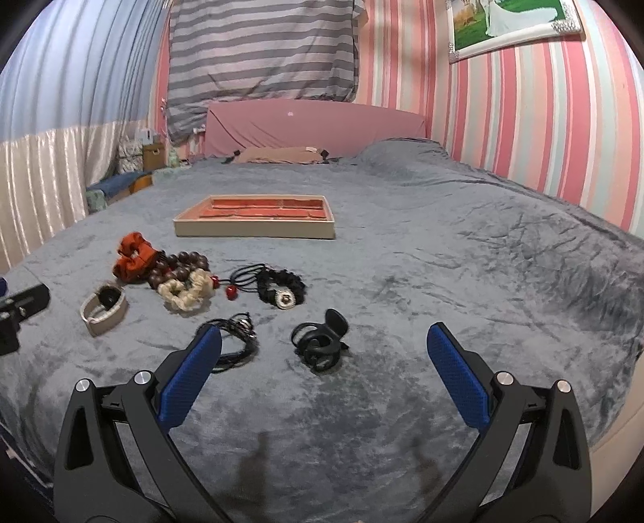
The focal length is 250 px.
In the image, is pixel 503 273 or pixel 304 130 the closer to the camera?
pixel 503 273

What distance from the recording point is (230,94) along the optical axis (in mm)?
1788

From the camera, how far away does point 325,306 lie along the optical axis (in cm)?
30.3

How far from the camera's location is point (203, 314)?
0.262 meters

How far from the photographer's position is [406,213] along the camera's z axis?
67.8 centimetres

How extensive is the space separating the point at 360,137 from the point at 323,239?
1.820 metres

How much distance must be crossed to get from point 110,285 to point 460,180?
97.0cm

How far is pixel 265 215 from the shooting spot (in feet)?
1.976

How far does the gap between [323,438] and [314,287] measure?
211 millimetres

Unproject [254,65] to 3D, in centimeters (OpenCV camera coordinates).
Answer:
(-58.6, -166.3, 165.0)

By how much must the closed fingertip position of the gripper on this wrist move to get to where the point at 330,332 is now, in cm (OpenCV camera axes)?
(0.7, 3.4, 9.4)

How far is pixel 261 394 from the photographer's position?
178 mm

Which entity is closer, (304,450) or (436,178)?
(304,450)

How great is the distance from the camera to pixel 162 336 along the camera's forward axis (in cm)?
21.3

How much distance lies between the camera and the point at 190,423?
0.453ft

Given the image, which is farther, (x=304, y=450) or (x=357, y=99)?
(x=357, y=99)

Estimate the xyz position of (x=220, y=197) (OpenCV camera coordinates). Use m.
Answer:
(-0.291, -0.169, 0.662)

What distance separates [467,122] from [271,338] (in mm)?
1907

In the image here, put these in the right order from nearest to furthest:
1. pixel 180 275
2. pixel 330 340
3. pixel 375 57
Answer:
1. pixel 330 340
2. pixel 180 275
3. pixel 375 57

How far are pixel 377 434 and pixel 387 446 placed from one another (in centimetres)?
1.4

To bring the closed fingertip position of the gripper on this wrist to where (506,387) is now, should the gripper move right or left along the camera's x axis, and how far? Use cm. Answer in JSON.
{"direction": "right", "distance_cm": 5.9}

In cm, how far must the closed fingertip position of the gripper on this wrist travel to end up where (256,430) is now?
10.6

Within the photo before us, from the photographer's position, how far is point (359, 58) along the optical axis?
1.734 meters

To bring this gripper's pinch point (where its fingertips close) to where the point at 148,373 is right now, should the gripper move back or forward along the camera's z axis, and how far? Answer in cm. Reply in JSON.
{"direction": "back", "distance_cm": 6.7}

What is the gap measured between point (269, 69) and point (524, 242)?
7.336 ft

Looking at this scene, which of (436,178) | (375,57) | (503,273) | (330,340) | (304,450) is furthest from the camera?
(375,57)

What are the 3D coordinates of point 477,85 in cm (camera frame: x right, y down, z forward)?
(108.4, -118.3, 116.8)
